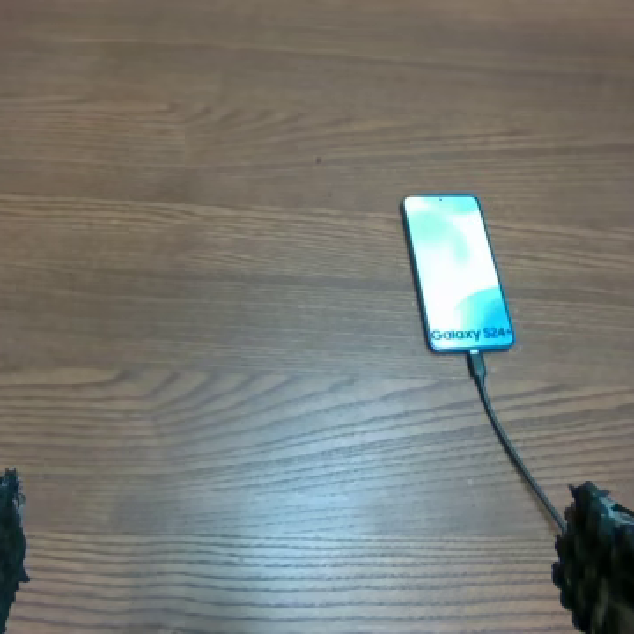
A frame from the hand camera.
With respect to the gripper tips, the lateral displacement of the phone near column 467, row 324 is 5.6 inches right.
Measured along the approach axis, the fingertips are short of the phone by 14.3 inches.
